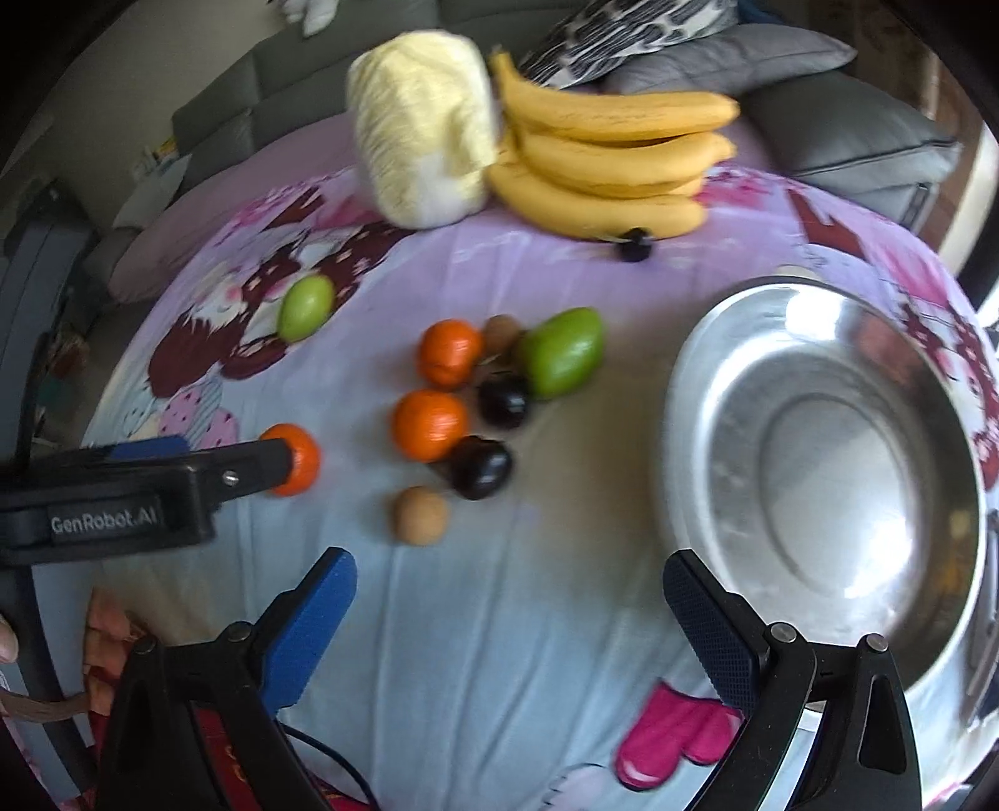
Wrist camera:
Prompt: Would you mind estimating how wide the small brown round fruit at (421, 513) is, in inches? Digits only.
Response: 1.0

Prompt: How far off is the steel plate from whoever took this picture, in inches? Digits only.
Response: 5.9

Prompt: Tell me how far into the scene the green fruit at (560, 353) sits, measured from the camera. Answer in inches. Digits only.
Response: 7.1

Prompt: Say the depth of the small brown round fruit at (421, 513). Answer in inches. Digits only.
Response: 6.4

